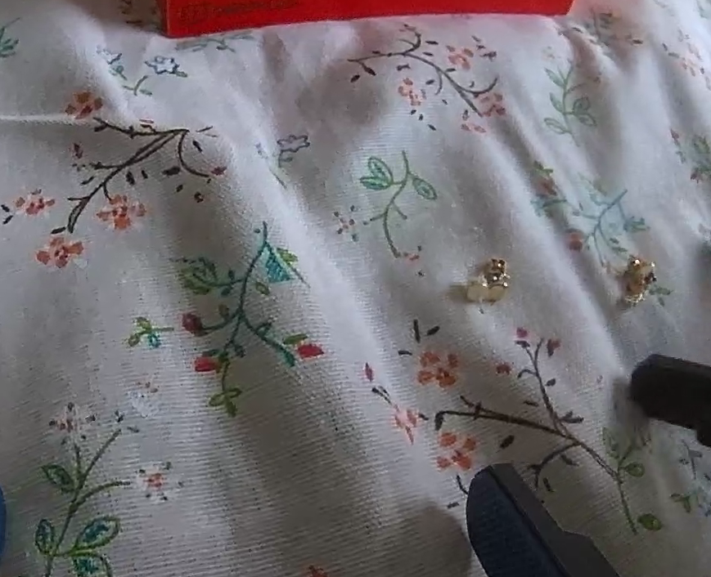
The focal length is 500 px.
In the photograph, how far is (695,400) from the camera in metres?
0.13

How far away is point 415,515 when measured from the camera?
0.12 meters

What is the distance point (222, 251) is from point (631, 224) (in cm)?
13.0

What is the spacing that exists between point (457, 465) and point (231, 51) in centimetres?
14.1

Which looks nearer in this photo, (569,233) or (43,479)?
(43,479)

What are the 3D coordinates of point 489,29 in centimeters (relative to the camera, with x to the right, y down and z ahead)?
(5.5, -9.9, 21.5)

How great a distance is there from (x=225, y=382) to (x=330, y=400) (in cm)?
2.3

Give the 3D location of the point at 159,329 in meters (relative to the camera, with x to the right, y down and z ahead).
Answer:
(-0.043, 0.009, 0.127)

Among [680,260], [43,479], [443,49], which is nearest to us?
[43,479]

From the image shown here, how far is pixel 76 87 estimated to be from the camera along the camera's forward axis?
6.05 inches

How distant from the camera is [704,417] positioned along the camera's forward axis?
0.13 meters

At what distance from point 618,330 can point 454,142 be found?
0.245 ft

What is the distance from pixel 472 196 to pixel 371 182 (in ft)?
0.10

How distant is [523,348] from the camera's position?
0.485 feet

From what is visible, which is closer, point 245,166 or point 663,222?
point 245,166

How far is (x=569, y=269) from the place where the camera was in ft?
0.54

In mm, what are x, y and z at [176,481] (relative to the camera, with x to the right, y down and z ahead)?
(-34, 38, 111)

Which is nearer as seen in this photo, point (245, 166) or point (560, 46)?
point (245, 166)

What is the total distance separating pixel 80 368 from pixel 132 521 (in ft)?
0.12

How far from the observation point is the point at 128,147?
148mm

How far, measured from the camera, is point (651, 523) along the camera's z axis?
0.12m

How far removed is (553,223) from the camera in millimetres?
174

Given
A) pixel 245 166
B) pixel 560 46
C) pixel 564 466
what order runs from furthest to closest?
pixel 560 46 → pixel 245 166 → pixel 564 466
